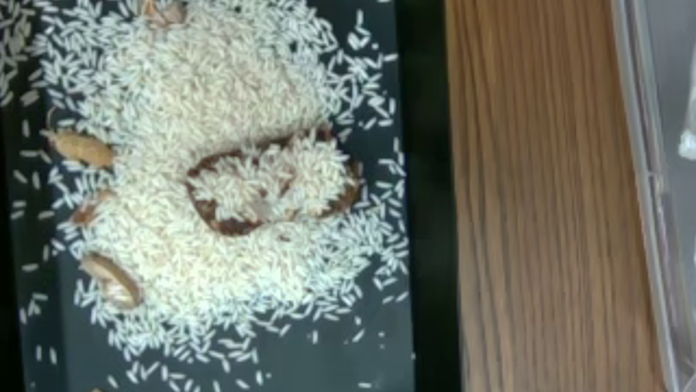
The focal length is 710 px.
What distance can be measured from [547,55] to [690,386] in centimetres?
16.9

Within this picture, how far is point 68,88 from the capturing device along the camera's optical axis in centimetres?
28.5

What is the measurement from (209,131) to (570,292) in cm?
17.8

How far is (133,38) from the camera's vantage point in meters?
0.288

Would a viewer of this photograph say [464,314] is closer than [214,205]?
No

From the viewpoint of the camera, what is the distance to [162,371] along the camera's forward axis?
0.297 metres

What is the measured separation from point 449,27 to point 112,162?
156 mm

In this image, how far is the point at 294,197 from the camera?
29.5 centimetres

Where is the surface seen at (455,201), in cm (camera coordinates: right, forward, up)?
(4.7, 31.6, -0.2)

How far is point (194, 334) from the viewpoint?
0.297 meters

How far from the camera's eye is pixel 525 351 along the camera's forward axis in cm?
32.4

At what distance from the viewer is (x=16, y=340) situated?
28.6 cm

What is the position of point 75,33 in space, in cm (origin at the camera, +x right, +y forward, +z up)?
(-11.2, 28.5, 6.6)

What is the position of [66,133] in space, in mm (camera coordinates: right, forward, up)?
(-116, 286, 25)

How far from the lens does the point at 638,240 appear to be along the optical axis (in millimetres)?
331

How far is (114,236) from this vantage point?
290 millimetres

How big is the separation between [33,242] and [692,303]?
29.3 cm

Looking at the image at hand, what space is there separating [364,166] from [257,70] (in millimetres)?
61

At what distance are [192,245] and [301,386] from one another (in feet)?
0.255

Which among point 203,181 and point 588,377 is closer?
point 203,181

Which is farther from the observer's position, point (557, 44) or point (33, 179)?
point (557, 44)
